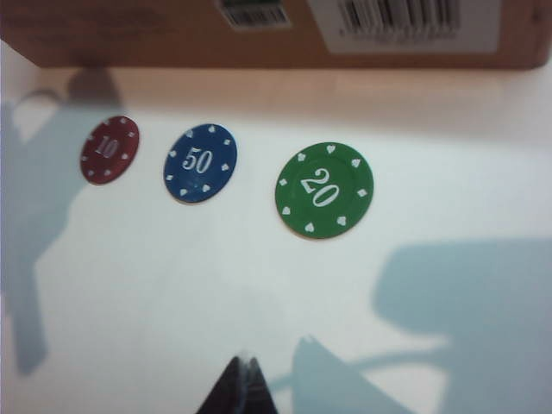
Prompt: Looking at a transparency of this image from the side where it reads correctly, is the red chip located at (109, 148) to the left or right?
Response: Left

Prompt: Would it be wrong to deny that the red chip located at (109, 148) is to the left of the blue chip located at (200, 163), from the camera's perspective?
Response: Yes

